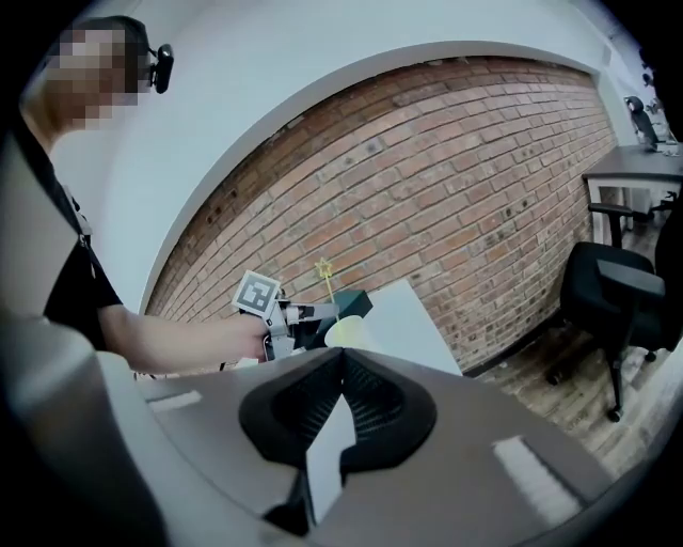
Tell me the distance from the viewpoint to the surface at column 362, row 176. Use m.
About 0.491 m
camera to the surface at column 289, row 136 distance pls
Use m.
About 0.469 m
Is the gap between the camera and the surface at column 222, row 225 smaller than 1 m?
Yes
Between the surface at column 387, row 146 and the surface at column 247, row 221, which is nearer the lens?
The surface at column 387, row 146
Which of the surface at column 403, row 191 or the surface at column 269, row 301 is the shorter distance from the camera?
The surface at column 269, row 301
Distance between the surface at column 362, row 176 and the surface at column 269, row 301 please
Use m.
About 0.475 m
Find the distance between the surface at column 387, row 146 and the surface at column 289, row 136. Use m.
About 0.351 m
